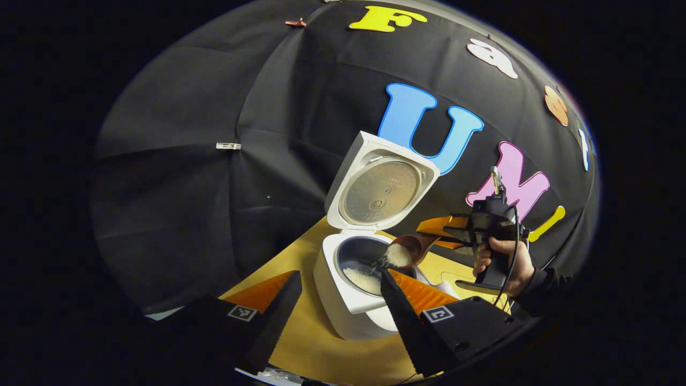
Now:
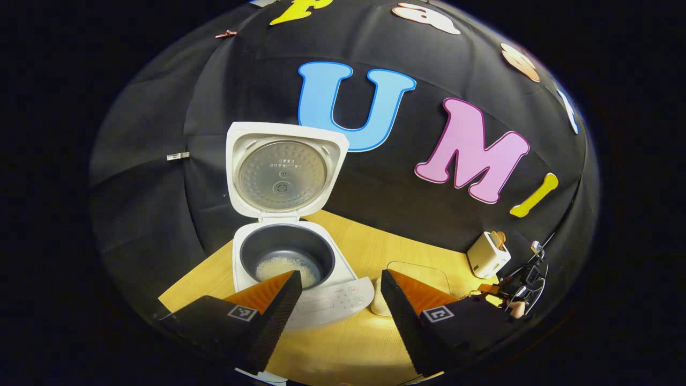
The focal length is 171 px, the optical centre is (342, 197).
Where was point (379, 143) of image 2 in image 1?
[445, 172]
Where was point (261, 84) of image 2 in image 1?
[340, 91]
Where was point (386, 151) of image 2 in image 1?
[447, 179]
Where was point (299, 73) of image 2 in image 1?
[387, 91]
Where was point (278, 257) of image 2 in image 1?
[349, 268]
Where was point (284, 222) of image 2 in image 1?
[367, 235]
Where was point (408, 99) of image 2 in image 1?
[474, 138]
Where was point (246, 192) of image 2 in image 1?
[346, 204]
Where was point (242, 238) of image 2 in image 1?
[332, 246]
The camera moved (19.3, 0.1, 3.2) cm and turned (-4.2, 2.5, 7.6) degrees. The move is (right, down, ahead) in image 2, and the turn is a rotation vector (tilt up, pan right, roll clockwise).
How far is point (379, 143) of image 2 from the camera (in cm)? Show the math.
Match in image 1: (445, 172)
Lens distortion: too large to triangulate
Depth by eye ≈ 46.2 cm
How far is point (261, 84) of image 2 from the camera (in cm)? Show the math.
Match in image 1: (340, 91)
Lens distortion: too large to triangulate
Depth by eye ≈ 41.2 cm
